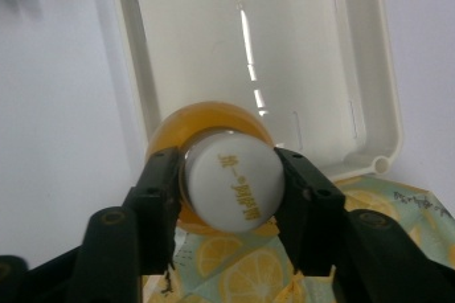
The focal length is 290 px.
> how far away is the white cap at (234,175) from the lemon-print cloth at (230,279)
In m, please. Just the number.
0.107
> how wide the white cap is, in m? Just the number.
0.031
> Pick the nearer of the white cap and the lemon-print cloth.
white cap
